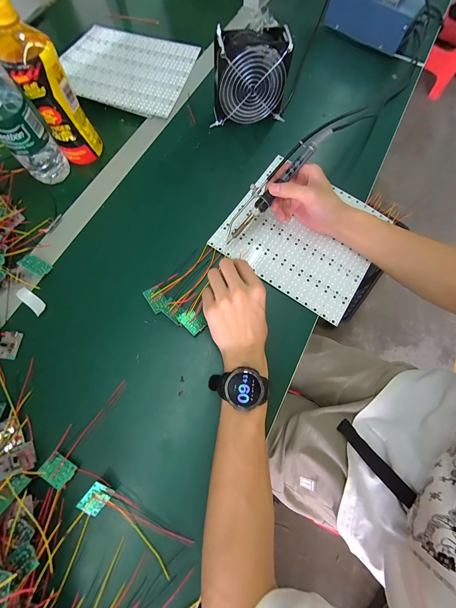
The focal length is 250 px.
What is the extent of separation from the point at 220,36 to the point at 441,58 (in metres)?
2.070

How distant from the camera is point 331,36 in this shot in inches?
22.27

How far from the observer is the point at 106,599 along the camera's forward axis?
273 millimetres

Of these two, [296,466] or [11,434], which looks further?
[296,466]

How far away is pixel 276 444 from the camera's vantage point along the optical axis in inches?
18.34

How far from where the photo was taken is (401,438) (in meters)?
0.421

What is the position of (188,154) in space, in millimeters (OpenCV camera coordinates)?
(-71, -270, 453)

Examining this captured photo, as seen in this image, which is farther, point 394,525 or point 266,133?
point 266,133

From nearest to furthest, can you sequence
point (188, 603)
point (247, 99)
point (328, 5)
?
point (188, 603)
point (247, 99)
point (328, 5)

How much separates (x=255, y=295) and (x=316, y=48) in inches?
24.83

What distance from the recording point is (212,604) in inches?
9.27

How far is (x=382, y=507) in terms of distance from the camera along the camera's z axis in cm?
38.4

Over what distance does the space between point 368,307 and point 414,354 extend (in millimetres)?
272

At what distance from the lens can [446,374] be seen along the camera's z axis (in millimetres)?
460

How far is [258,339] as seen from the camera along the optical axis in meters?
0.312

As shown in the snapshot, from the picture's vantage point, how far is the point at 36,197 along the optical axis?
43.2cm

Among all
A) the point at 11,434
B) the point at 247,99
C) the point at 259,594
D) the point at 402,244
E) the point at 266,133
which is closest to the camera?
the point at 259,594

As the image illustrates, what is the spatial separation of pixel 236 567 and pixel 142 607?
0.451ft

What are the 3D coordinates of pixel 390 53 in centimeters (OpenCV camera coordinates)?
(36.3, -56.2, 56.2)

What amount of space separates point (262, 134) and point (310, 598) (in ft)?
2.115

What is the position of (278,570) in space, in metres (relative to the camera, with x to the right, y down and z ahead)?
(0.170, 0.889, 0.838)

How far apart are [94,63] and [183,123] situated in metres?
0.255

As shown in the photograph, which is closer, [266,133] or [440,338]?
[266,133]
